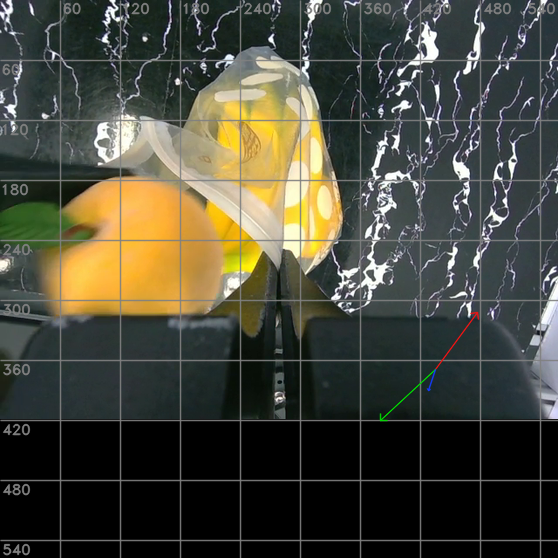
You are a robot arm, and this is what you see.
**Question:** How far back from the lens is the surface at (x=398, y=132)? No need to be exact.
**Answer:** 37 cm

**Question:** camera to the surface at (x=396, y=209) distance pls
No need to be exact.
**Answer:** 39 cm

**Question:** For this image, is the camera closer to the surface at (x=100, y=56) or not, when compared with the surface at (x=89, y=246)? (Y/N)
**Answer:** N

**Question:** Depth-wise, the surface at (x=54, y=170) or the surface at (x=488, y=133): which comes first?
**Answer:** the surface at (x=54, y=170)

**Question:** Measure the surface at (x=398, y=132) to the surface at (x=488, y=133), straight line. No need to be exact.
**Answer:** 11 cm

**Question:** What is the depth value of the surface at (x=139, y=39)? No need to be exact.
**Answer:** 33 cm

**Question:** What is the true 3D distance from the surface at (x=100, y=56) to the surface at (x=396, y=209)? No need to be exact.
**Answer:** 35 cm

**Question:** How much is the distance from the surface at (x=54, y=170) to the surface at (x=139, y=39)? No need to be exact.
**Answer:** 24 cm

